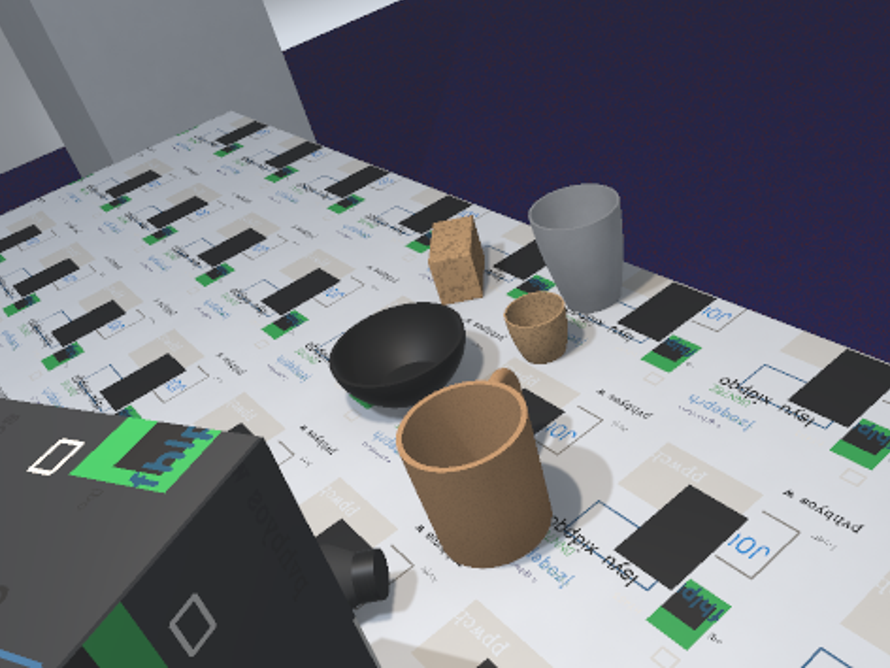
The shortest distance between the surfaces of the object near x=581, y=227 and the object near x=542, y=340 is 0.8 inches.
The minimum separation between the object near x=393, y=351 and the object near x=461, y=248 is 2.2 inches.
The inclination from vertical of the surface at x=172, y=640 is 0°.
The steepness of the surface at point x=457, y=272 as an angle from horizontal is 90°.
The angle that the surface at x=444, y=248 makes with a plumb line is 89°.
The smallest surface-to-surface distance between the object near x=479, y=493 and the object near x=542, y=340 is 2.9 inches.
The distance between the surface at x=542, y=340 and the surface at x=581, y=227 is 3.5 inches.
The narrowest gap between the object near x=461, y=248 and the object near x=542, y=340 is 3.3 inches.
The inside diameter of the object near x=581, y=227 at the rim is 2.7 inches.
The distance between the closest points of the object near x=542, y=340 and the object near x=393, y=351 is 1.2 inches.
